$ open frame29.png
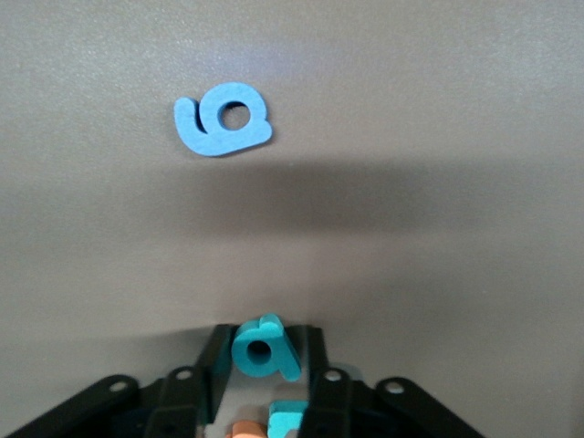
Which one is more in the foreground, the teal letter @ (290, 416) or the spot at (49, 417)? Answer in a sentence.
Between the spot at (49, 417) and the teal letter @ (290, 416), the nearer to the camera turns out to be the spot at (49, 417).

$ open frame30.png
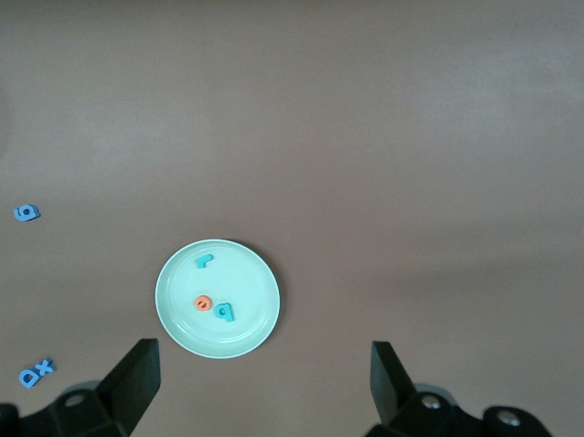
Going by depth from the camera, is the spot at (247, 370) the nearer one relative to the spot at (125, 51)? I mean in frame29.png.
no

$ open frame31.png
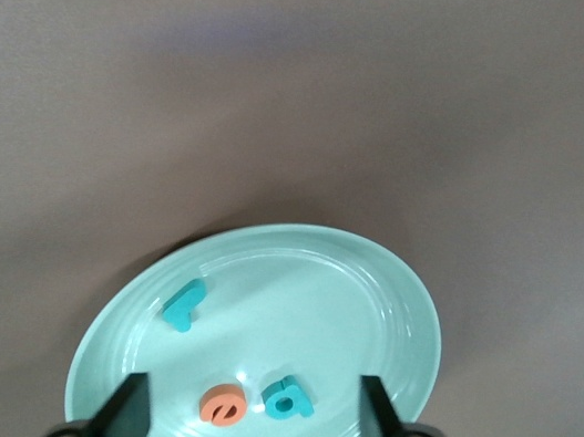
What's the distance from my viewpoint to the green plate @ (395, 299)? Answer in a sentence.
The distance between the lens and the green plate @ (395, 299) is 24 centimeters.

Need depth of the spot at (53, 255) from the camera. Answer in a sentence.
The image puts the spot at (53, 255) at a depth of 19 centimeters.

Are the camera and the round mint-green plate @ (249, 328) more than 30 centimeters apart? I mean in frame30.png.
yes

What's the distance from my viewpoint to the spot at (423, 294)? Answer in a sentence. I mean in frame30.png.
The spot at (423, 294) lies at roughly 59 centimeters from the camera.

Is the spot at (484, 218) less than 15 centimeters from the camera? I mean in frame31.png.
no

